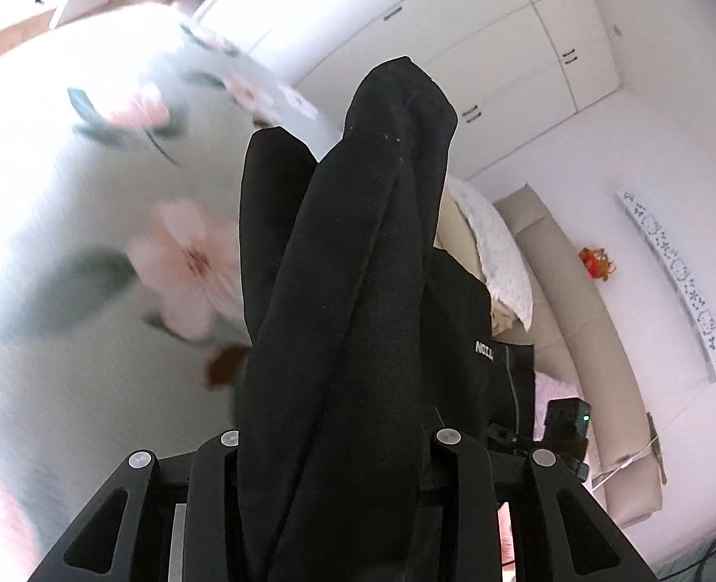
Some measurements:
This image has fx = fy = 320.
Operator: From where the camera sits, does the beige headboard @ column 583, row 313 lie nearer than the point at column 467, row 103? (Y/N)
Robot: Y.
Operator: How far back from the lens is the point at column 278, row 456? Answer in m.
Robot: 0.06 m.
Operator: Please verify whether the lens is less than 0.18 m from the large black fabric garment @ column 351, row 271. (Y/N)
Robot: Y.
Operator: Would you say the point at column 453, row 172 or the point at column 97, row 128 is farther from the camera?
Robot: The point at column 453, row 172.
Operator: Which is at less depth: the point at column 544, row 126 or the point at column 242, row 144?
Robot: The point at column 242, row 144.
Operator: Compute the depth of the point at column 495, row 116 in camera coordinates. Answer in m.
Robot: 1.89 m.
